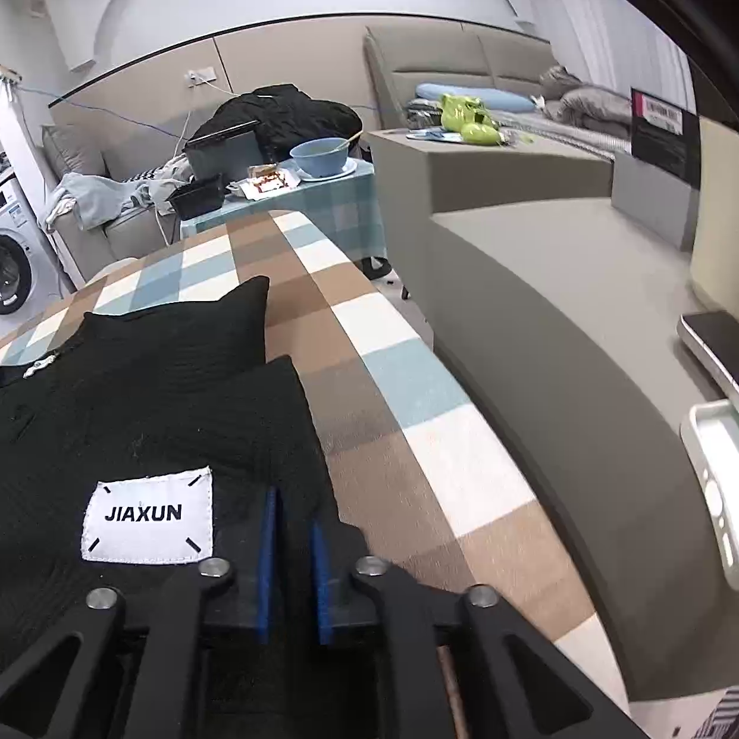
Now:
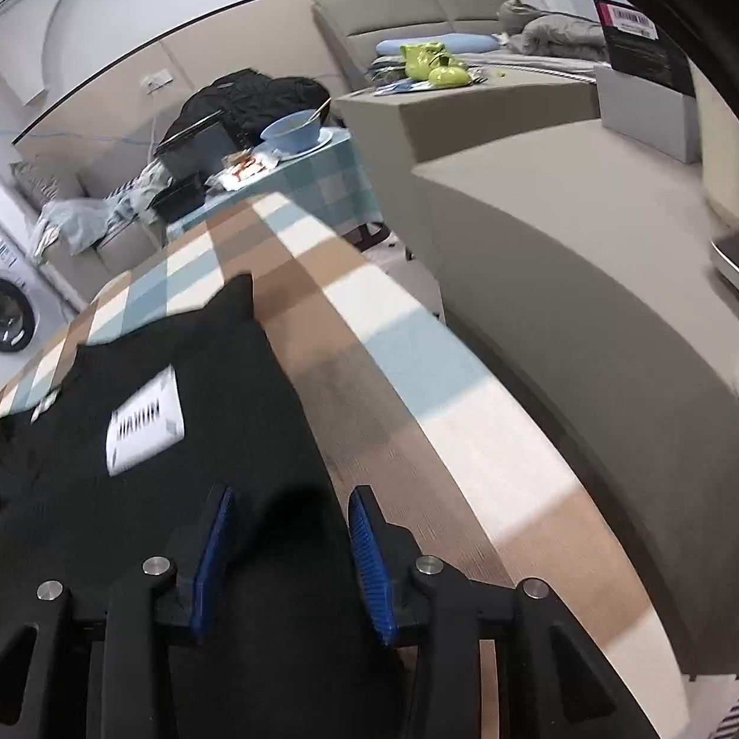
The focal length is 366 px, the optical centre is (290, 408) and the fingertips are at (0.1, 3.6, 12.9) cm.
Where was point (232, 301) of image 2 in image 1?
[249, 300]
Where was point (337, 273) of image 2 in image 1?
[347, 295]
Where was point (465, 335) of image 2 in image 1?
[452, 369]
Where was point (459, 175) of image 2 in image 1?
[475, 228]
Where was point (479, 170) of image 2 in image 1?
[493, 227]
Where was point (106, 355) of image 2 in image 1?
[114, 327]
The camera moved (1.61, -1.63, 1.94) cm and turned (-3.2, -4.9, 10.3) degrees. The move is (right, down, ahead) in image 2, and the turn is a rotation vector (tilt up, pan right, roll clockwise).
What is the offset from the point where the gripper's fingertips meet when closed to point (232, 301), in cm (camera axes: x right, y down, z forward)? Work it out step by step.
In image 1: (249, 300)
Lens distortion: small
Corrected for the turn = (249, 300) rotated by (3.2, 4.9, -10.3) degrees = (259, 285)
Parallax in x = 259 − 232 = 27 px
Pixels from centre = 259 − 290 = -31 px
Depth = (focal length × move right − pixels from centre × move ahead) ÷ parallax = (366 × 1.61 − (-31) × 1.94) ÷ 27 = (589.26 − (-60.14)) ÷ 27 = 649.4 ÷ 27 = 24.1 cm
Right of the camera ≈ -4.0 cm
Down from the camera ≈ -7.3 cm
From the fingertips = (right, down, depth) − fingertips = (-4.0, -7.3, 24.1) − (0.1, 3.6, 12.9) = (-4.1, -10.9, 11.2) cm
Between the fingers? no
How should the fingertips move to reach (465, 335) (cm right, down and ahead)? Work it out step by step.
In image 1: (452, 369)
Lens distortion: too large to triangulate
Depth ≈ 25.4 cm
Right of the camera ≈ 13.4 cm
Down from the camera ≈ -5.6 cm
From the fingertips = (right, down, depth) − fingertips = (13.4, -5.6, 25.4) − (0.1, 3.6, 12.9) = (13.3, -9.2, 12.5) cm
Between the fingers? no
